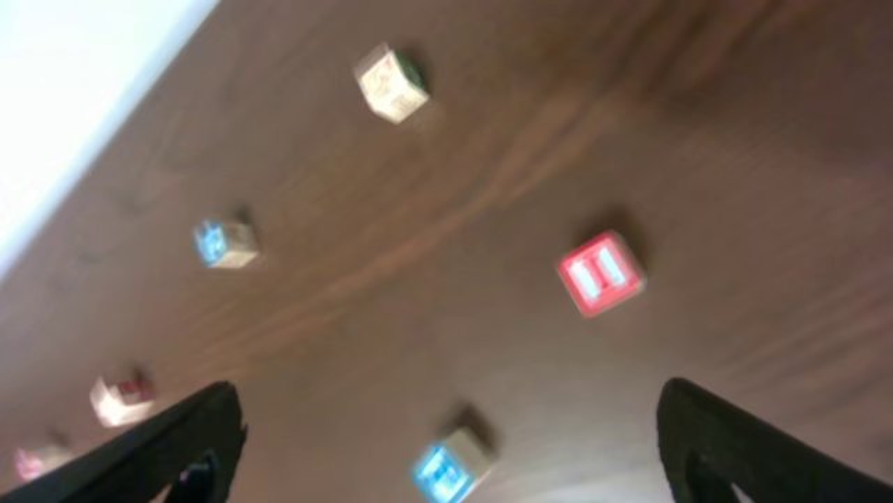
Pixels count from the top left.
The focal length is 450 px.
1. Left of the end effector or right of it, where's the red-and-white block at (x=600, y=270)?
right
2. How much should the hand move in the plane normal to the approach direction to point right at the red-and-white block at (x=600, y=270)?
right 7.6 centimetres, down 2.9 centimetres
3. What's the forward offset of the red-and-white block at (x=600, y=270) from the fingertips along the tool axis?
12.3 centimetres
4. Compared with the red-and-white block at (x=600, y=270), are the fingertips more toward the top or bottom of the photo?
bottom
